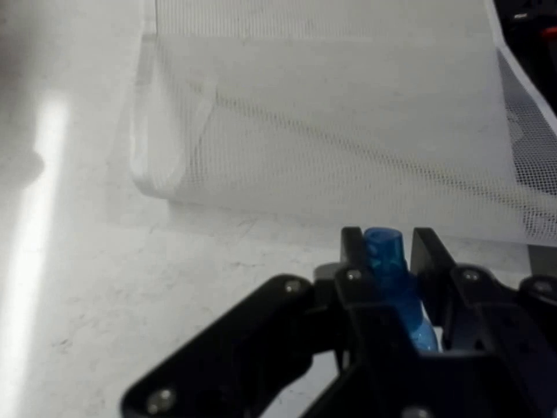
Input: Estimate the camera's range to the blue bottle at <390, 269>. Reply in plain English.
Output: The camera sees the blue bottle at <390, 269> at a depth of 0.153 m.
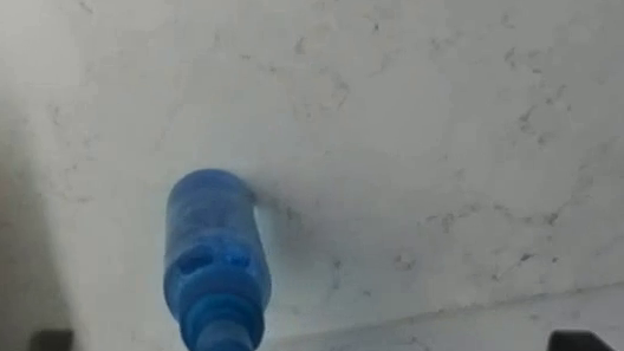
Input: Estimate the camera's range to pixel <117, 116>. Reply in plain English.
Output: The camera sees pixel <117, 116> at a depth of 0.314 m.
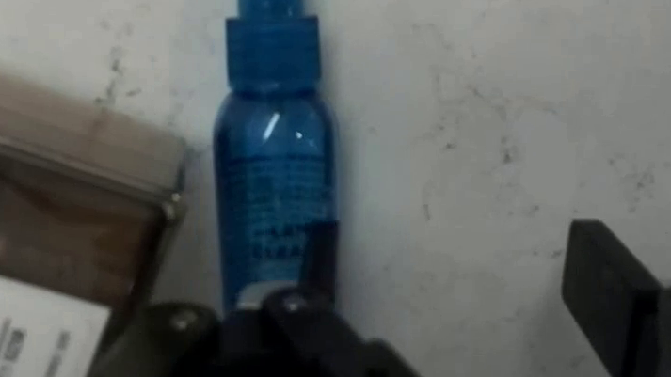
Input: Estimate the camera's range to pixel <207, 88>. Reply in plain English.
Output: The camera sees pixel <207, 88> at a depth of 0.184 m.
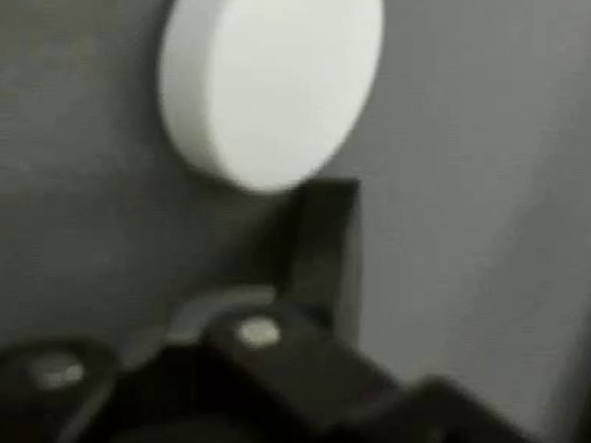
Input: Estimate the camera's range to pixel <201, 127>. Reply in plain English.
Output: The camera sees pixel <201, 127> at a depth of 0.131 m.
